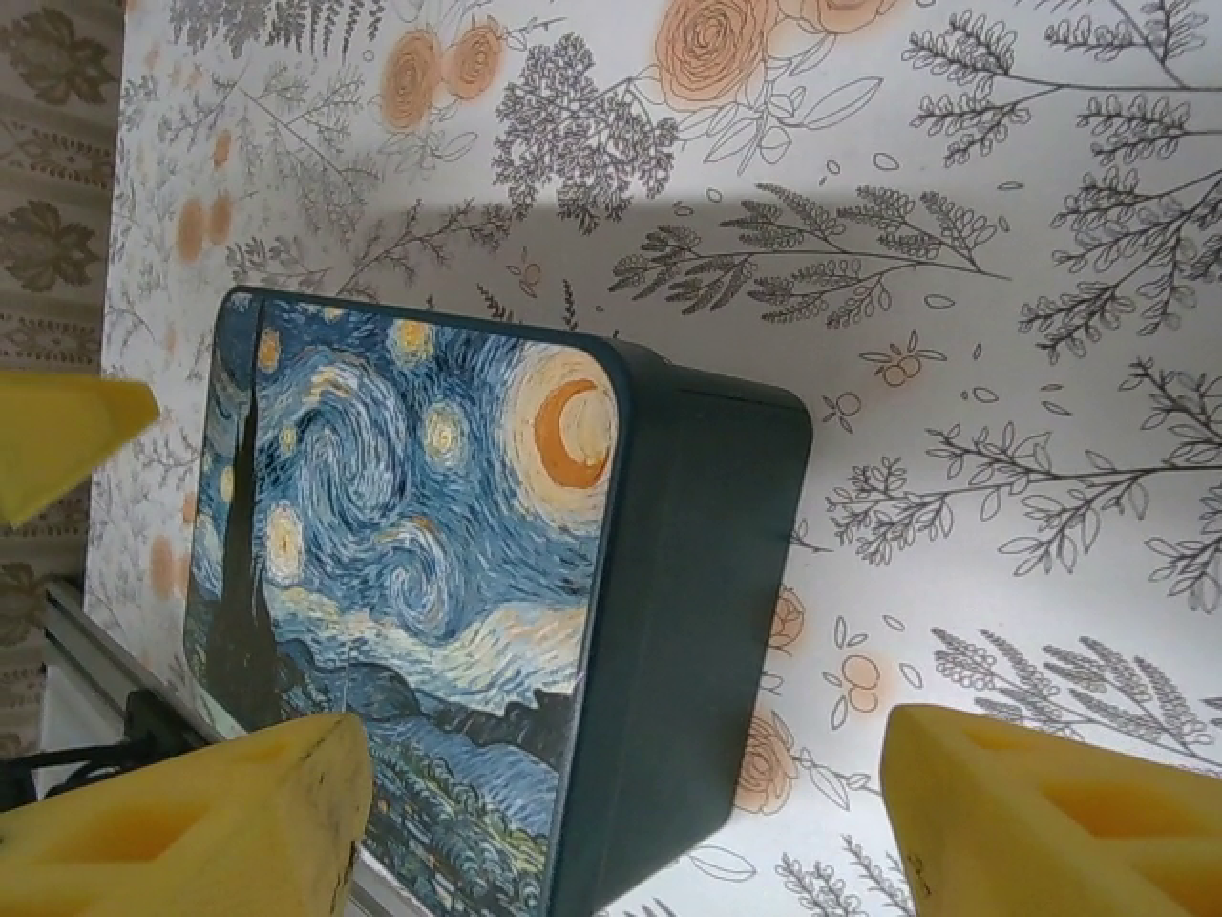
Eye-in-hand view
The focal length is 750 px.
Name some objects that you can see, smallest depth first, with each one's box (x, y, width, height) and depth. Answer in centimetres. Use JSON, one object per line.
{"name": "dark green painted box", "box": [183, 288, 628, 629], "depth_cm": 14.0}
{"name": "patterned curtain", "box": [0, 0, 124, 757], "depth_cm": 56.2}

